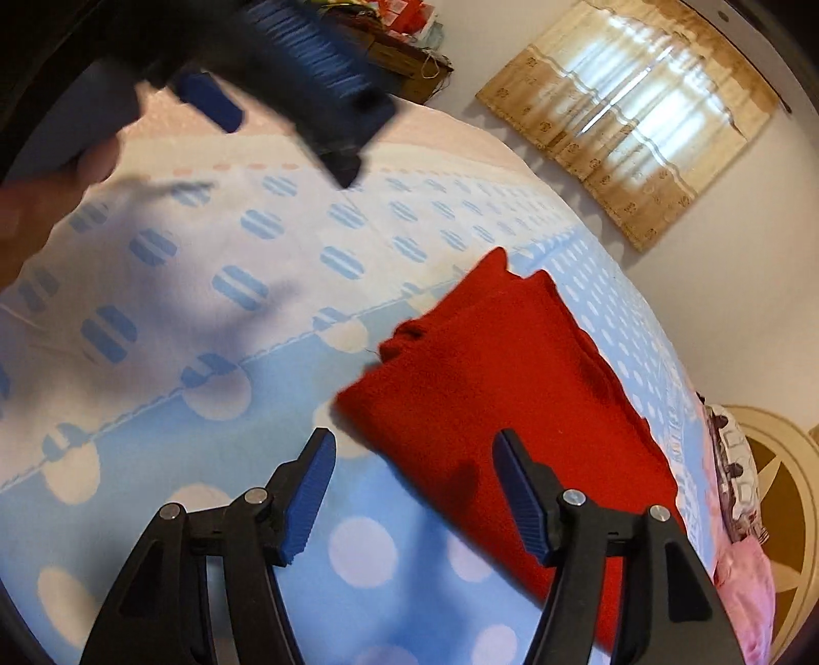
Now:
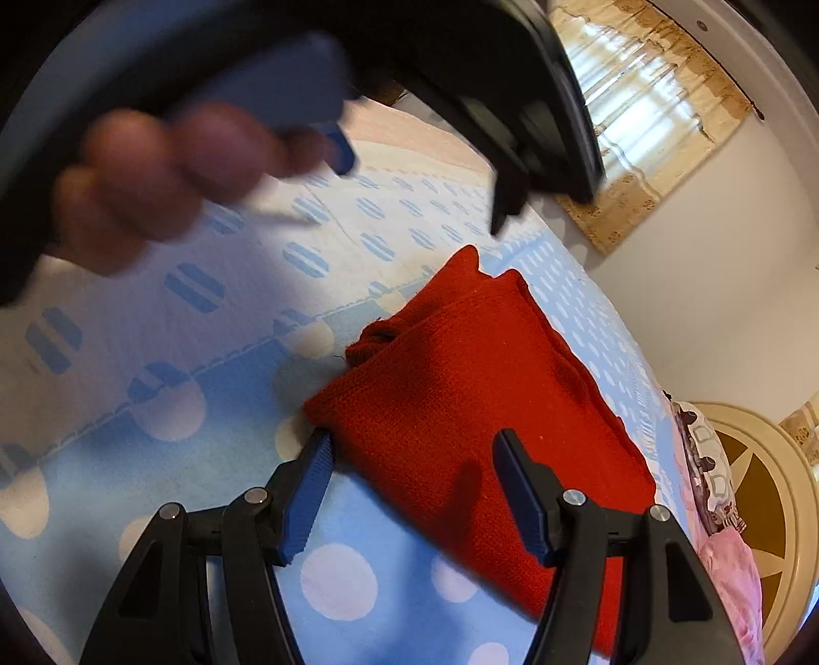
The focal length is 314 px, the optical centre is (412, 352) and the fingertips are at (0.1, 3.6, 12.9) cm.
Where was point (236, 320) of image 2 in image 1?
[278, 317]
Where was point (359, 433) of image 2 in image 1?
[386, 422]
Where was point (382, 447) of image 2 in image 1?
[408, 435]
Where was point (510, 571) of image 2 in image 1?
[521, 558]
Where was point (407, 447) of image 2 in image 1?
[431, 435]
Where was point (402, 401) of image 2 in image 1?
[427, 395]
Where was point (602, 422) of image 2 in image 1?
[625, 422]
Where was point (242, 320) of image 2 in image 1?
[284, 317]
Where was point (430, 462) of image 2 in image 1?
[451, 450]
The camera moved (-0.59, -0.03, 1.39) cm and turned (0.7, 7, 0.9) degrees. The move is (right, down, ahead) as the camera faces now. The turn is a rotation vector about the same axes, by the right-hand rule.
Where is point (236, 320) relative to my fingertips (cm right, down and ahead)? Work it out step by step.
Match in image 1: (278, 317)
Lens distortion: too large to triangulate
Depth ≈ 11.8 cm
Right of the camera ≈ -7.5 cm
Down from the camera ≈ -1.4 cm
Offset = (right, down, depth) - fingertips = (-7.5, -1.4, 11.8) - (0.1, 3.6, 12.9) = (-7.6, -5.0, -1.1) cm
Would the fingertips close on that exact spot? no
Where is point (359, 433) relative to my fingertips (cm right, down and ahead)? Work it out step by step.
Match in image 1: (386, 422)
Lens distortion: too large to triangulate
Depth ≈ 11.5 cm
Right of the camera = (x - centre x) * depth / focal length = (359 - 412) * 11.5 / 314 = -1.9 cm
Down from the camera = (y - centre y) * depth / focal length = (433 - 352) * 11.5 / 314 = 3.0 cm
Offset = (right, down, depth) - fingertips = (-1.9, 3.0, 11.5) - (0.1, 3.6, 12.9) = (-2.0, -0.6, -1.4) cm
Would the fingertips close on that exact spot? maybe
